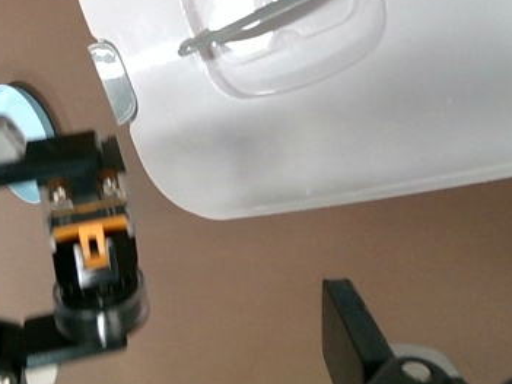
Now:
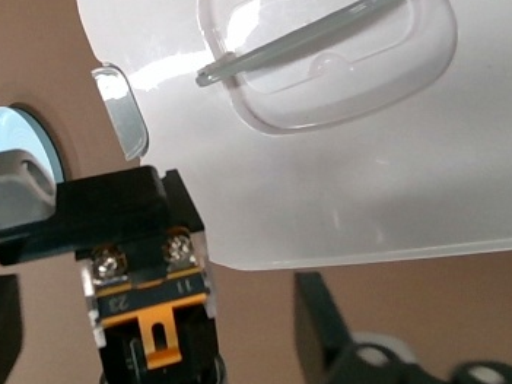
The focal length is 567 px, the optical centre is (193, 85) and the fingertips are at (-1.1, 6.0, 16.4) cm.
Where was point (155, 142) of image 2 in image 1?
[143, 108]
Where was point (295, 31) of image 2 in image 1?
[258, 10]
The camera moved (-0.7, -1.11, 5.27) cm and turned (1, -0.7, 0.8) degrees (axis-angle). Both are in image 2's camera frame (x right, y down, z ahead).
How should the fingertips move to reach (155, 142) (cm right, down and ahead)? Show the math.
Same point in image 1: (143, 108)
Lens distortion: small
With the camera's turn undone = (143, 108) rotated by (-1, 0.7, -0.8) degrees = (150, 119)
Shift in y = 119 − 142 = -23 px
Pixels from centre = 119 − 85 = 34 px
Depth = (focal length × move down − pixels from centre × move ahead) / shift = (567 × (-1.11) − 34 × 5.27) / (-23) = (-629.37 − 179.18) / (-23) = -808.55 / (-23) = 35.2 cm
Right of the camera = (x − centre x) × depth / focal length = (155 − 193) × 35.2 / 567 = -2.4 cm
Down from the camera = (y − centre y) × depth / focal length = (142 − 85) × 35.2 / 567 = 3.5 cm
From the fingertips = (right, down, depth) − fingertips = (-2.4, 3.5, 35.2) − (-1.1, 6.0, 16.4) = (-1.3, -2.5, 18.8) cm
Between the fingers? no
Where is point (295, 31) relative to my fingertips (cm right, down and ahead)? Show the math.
Same point in image 1: (258, 10)
Lens distortion: small
With the camera's turn undone = (258, 10) rotated by (-1, 0.7, -0.8) degrees = (264, 19)
Shift in x = 264 − 295 = -31 px
Pixels from centre = 264 − 193 = 71 px
Depth = (focal length × move right − pixels from centre × move ahead) / shift = (567 × (-0.7) − 71 × 5.27) / (-31) = (-396.9 − 374.17) / (-31) = -771.07 / (-31) = 24.9 cm
Right of the camera = (x − centre x) × depth / focal length = (295 − 193) × 24.9 / 567 = 4.5 cm
Down from the camera = (y − centre y) × depth / focal length = (31 − 85) × 24.9 / 567 = -2.4 cm
From the fingertips = (right, down, depth) − fingertips = (4.5, -2.4, 24.9) − (-1.1, 6.0, 16.4) = (5.6, -8.4, 8.5) cm
Between the fingers? no
